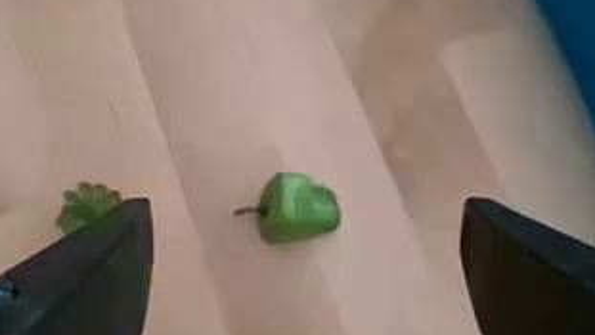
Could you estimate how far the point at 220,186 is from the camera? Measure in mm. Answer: Looks like 288 mm.
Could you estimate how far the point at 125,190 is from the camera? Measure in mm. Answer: Looks like 283 mm.
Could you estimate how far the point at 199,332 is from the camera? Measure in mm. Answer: Looks like 273 mm.
